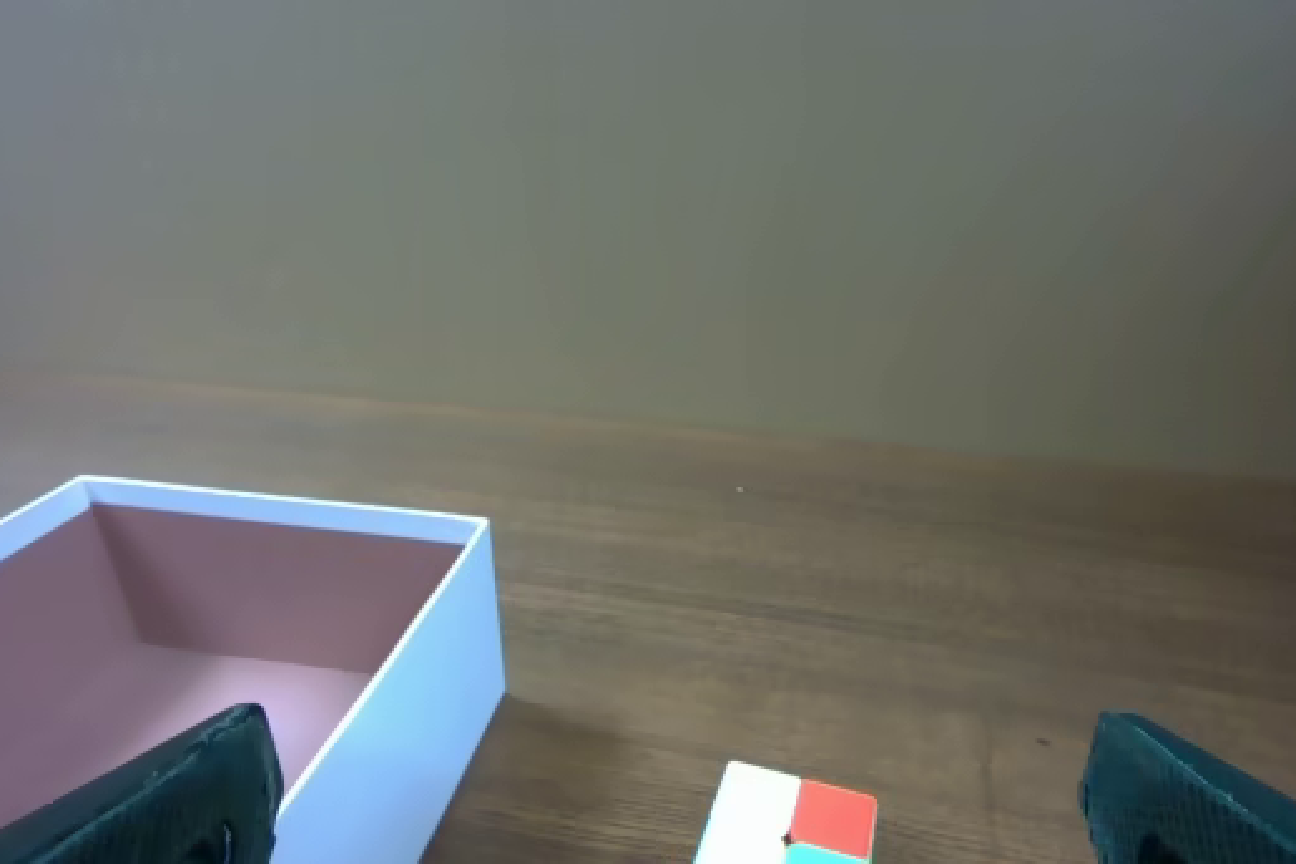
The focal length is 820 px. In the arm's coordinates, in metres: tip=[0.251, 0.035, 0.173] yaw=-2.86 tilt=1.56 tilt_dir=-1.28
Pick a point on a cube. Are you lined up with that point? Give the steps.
Cube: at (784, 837)
Going straight down, the gripper lands: below the picture
Offset right in the picture ≈ 0.032 m
Offset up in the picture ≈ 0.104 m
Picture right, in the arm's axes = (cos(yaw), sin(yaw)) = (cos(-2.86), sin(-2.86)) = (-0.961, -0.278)
Picture up, in the arm's axes = (-sin(yaw), cos(yaw)) = (0.278, -0.961)
Move = offset right × picture right + offset up × picture up = 0.032 × (-0.961, -0.278) + 0.104 × (0.278, -0.961) = (-0.002, -0.109) m
New position = tip + move = (0.251, 0.035) + (-0.002, -0.109) = (0.249, -0.074) m
Distance to move = √((-0.002)² + (-0.109)²) = 0.109 m
Lined up (within 0.02 m)? 0.109 ≥ 0.02, so no
